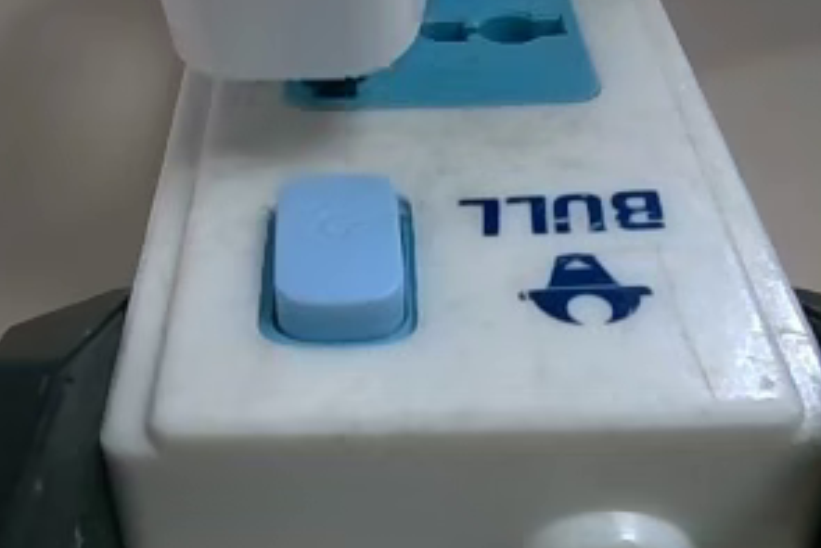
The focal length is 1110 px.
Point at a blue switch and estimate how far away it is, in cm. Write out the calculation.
Pixel: (340, 285)
Opposite edges: (271, 258), (407, 258)
Size in pixels = 407 - 271 = 136 px
True size ≈ 1.1 cm
Depth = focal length · true size / size in pixels = 1110 · 1.1 / 136 = 9.0 cm
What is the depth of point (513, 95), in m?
0.116
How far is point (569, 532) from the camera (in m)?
0.089
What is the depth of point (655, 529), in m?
0.089
